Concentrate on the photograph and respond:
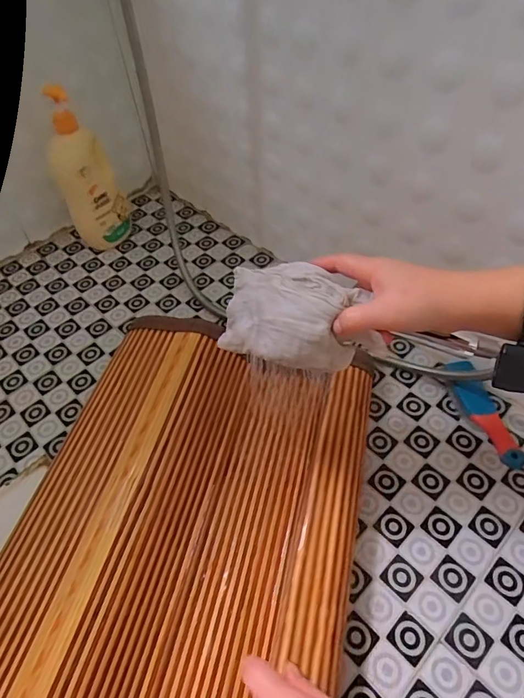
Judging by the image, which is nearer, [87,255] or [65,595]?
[65,595]

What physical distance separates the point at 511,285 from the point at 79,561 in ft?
1.525

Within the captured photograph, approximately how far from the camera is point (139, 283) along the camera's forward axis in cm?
78.7

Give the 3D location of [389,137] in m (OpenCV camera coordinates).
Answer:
(0.143, -0.239, 0.496)

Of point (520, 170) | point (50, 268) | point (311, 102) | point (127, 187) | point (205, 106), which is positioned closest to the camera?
point (520, 170)

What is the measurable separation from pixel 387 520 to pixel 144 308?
495 mm

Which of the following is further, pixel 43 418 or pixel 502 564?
pixel 43 418

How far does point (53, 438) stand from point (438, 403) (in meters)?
0.525

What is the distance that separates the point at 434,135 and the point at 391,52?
0.311 feet

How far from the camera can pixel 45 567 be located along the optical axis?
44.4cm

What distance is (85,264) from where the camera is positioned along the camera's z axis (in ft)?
2.721

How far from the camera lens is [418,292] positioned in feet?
1.150

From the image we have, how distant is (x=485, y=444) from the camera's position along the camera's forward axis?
21.76 inches

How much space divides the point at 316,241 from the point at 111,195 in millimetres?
394

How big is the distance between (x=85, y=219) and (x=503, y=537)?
2.628ft

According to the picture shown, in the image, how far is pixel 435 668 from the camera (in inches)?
16.38

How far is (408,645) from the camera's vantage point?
429 mm

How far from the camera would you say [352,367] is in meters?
0.565

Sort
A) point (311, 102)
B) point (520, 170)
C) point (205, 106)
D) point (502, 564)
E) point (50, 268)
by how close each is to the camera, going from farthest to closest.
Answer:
point (50, 268) > point (205, 106) > point (311, 102) > point (502, 564) > point (520, 170)

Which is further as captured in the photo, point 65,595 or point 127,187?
point 127,187

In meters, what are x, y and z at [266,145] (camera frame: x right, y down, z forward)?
(0.007, -0.294, 0.635)

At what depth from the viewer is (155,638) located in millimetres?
425

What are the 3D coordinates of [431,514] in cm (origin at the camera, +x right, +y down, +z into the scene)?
(19.4, 19.1, 50.4)
